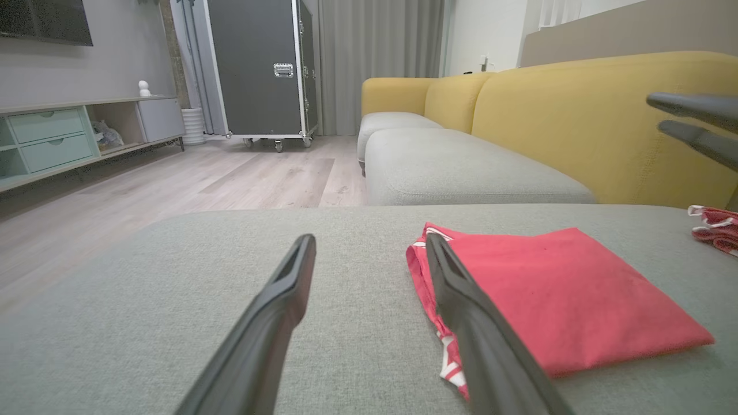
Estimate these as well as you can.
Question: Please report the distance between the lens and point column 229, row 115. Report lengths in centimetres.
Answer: It's 245.2 cm away.

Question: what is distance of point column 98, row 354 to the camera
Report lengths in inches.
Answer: 8.1 in or so.

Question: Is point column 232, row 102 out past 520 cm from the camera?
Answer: No

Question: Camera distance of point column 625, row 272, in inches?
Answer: The depth is 9.5 in.

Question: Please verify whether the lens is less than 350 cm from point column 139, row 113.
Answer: Yes

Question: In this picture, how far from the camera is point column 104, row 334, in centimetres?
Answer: Looks like 22.3 cm.

